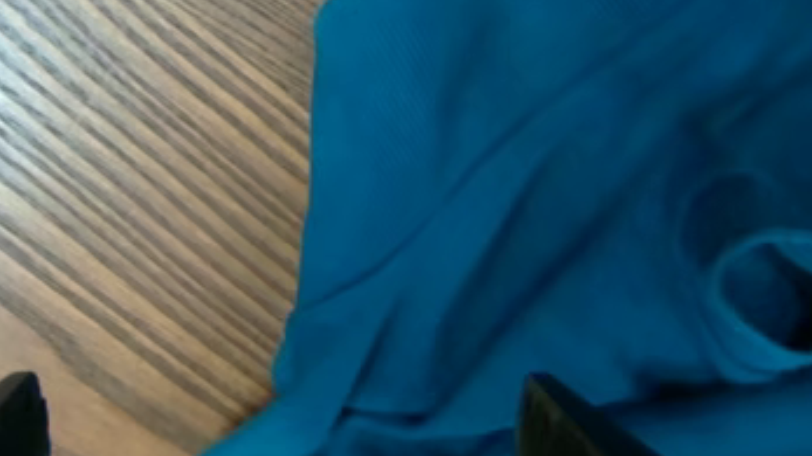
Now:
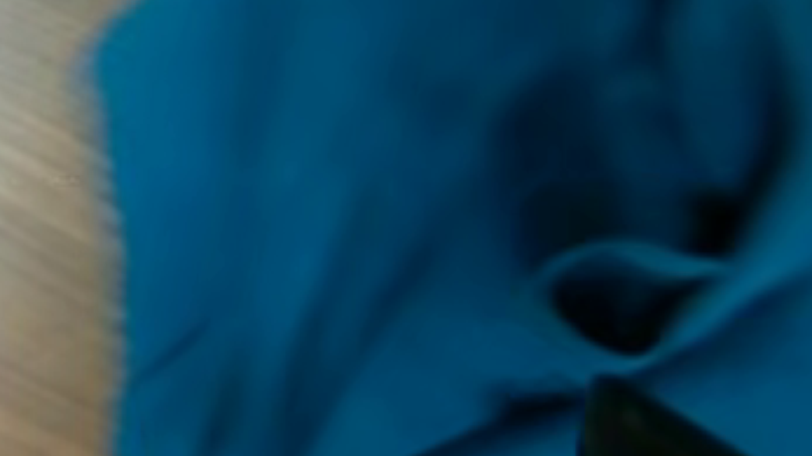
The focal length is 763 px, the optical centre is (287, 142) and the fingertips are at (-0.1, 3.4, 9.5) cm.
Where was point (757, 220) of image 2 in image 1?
out of view
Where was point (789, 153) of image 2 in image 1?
out of view
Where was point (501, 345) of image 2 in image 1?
[657, 326]
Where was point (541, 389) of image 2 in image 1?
[690, 373]
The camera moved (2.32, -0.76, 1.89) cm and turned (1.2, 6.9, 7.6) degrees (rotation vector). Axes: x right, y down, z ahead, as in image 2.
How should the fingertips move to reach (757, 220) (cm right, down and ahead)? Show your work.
Match in image 1: out of view, so can't triangulate
Depth by eye ≈ 19.9 cm
Right of the camera ≈ 12.4 cm
Down from the camera ≈ 2.1 cm
Offset = (right, down, depth) − fingertips = (12.4, 2.1, 19.9) − (-0.1, 3.4, 9.5) = (12.5, -1.3, 10.4) cm
Between the fingers? no
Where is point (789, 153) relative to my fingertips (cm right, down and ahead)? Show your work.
Match in image 1: out of view, so can't triangulate
Depth by eye ≈ 19.4 cm
Right of the camera = (x − centre x) × depth / focal length = (789 − 287) × 19.4 / 763 = 12.8 cm
Down from the camera = (y − centre y) × depth / focal length = (153 − 142) × 19.4 / 763 = 0.3 cm
Offset = (right, down, depth) − fingertips = (12.8, 0.3, 19.4) − (-0.1, 3.4, 9.5) = (12.9, -3.1, 9.9) cm
Between the fingers? no
